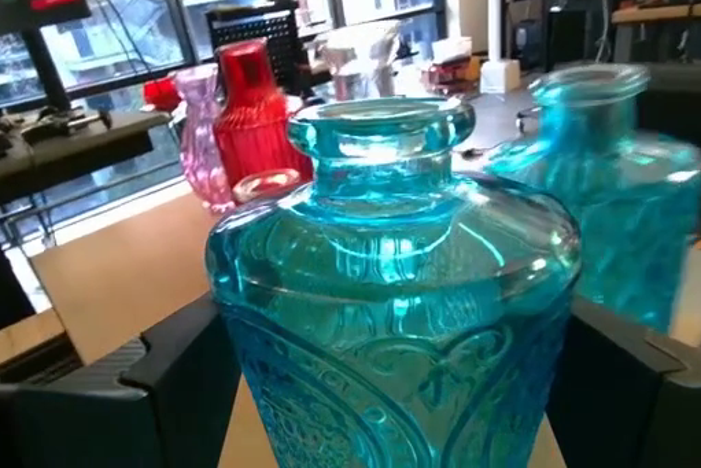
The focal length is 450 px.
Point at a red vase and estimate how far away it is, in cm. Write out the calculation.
Pixel: (257, 151)
Opposite edges: (215, 130), (287, 106)
Size in pixels = √((287 − 215)² + (130 − 106)²) = 76 px
Actual size ≈ 4.5 cm
Depth = focal length × actual size / size in pixels = 450 × 4.5 / 76 = 26.6 cm
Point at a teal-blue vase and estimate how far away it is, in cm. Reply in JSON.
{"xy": [394, 273], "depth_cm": 6.1}
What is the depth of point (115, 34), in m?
3.286
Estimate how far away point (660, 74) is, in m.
2.353
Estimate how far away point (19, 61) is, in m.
2.863
